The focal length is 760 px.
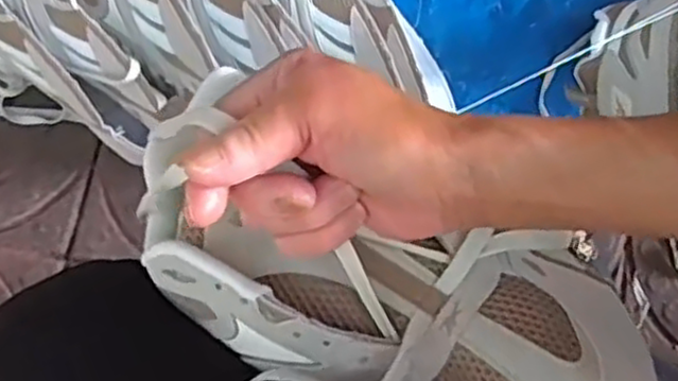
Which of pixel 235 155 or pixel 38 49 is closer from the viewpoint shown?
pixel 235 155

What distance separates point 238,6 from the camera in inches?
23.34

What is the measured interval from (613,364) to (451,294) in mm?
67

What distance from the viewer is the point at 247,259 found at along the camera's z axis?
34.1cm

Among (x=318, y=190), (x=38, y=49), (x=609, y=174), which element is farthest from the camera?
(x=38, y=49)

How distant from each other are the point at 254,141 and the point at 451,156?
0.218ft

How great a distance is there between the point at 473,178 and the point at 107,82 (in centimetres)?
44.8

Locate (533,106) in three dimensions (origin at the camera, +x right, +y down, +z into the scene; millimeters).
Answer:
(187, -80, 713)

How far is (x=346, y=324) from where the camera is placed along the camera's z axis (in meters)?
0.318

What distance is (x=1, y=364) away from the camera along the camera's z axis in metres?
0.315

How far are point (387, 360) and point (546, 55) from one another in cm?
48.9

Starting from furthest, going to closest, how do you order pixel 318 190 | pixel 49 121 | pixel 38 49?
pixel 49 121 > pixel 38 49 > pixel 318 190

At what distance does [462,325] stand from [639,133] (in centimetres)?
10.4

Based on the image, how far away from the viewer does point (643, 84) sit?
0.588m

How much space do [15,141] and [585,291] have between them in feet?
1.912

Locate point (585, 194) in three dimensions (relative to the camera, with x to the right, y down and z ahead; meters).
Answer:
(0.084, 0.001, 0.255)

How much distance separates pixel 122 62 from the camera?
61.3 cm

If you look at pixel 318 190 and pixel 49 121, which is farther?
pixel 49 121

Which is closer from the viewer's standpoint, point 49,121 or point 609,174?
point 609,174

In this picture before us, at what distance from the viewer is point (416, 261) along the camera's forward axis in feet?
1.042

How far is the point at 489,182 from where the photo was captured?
10.17 inches

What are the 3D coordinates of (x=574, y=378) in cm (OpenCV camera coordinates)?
(8.7, 6.9, 28.1)

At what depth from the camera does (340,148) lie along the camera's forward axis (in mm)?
259
